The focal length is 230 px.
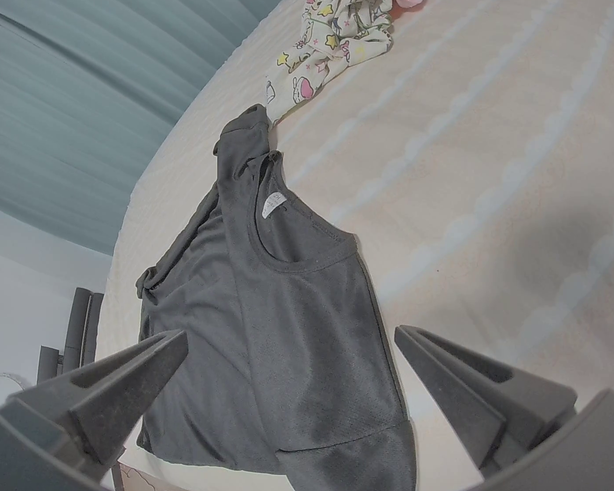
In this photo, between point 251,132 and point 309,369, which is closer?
point 309,369

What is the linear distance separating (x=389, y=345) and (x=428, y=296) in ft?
0.13

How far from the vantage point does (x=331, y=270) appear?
0.18 metres

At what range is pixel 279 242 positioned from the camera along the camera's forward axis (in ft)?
0.73

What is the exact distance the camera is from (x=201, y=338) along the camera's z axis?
0.27 meters

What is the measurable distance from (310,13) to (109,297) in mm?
1094

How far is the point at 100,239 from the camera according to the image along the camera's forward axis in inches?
70.56

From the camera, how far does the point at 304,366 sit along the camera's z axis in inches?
6.72

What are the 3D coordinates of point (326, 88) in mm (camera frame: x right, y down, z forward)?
(30, -213, 270)

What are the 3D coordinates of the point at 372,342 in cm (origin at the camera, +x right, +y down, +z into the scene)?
(4.4, 6.5, 14.7)

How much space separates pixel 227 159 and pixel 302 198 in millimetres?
154

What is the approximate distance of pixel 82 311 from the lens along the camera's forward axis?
1.51m

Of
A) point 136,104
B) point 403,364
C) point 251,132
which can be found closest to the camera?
point 403,364

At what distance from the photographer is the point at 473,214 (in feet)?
0.44

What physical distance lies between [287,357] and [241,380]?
6.8cm

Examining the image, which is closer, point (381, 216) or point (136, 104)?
point (381, 216)

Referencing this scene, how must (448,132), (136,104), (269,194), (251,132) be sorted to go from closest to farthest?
1. (448,132)
2. (269,194)
3. (251,132)
4. (136,104)

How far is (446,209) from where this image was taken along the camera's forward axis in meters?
0.15

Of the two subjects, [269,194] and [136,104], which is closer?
[269,194]

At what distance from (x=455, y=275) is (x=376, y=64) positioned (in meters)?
0.26

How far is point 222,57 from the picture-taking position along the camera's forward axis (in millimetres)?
1081

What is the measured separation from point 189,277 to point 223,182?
158 mm

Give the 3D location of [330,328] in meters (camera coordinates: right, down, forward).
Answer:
(0.018, 0.063, 0.169)
